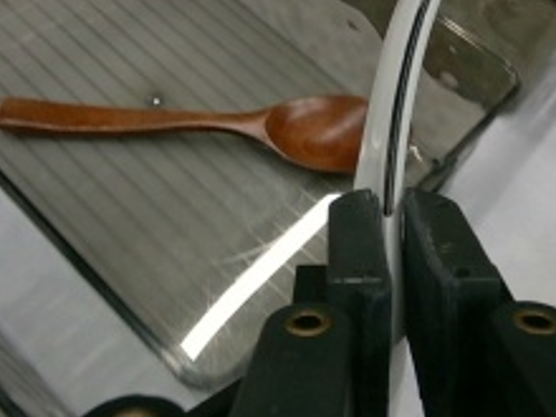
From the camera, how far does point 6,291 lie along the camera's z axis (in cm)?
22.8

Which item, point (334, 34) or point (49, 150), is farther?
point (334, 34)

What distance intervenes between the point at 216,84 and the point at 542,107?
0.172 m

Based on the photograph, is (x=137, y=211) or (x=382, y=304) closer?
(x=382, y=304)

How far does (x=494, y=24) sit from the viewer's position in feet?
0.774

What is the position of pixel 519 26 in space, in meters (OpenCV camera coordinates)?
(0.106, -0.080, 0.228)

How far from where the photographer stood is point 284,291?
0.230 meters

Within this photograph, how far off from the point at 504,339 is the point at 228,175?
0.647ft

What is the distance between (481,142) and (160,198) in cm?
15.8

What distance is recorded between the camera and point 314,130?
24.5 cm

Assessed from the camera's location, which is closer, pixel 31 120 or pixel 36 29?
pixel 31 120

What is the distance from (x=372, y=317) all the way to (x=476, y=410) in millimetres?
20

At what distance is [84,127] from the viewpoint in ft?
0.825

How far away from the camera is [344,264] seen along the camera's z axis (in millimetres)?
80

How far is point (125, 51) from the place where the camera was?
28.1 centimetres

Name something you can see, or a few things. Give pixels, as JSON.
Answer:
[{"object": "white plastic spoon", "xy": [413, 56]}]

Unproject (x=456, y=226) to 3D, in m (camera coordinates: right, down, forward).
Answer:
(0.029, 0.003, 0.087)

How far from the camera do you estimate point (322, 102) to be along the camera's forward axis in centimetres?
25.0
